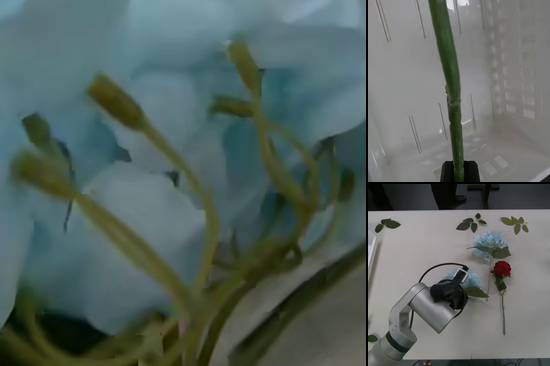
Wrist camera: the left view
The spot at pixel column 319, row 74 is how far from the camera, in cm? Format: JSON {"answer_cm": 11.7}
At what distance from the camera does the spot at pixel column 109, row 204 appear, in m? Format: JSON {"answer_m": 0.100}
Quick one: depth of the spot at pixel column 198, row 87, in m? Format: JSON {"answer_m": 0.110}
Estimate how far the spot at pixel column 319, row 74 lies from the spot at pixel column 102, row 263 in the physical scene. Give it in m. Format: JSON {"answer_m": 0.057}
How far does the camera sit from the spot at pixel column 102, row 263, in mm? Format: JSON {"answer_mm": 95}
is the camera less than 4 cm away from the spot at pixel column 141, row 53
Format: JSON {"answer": false}
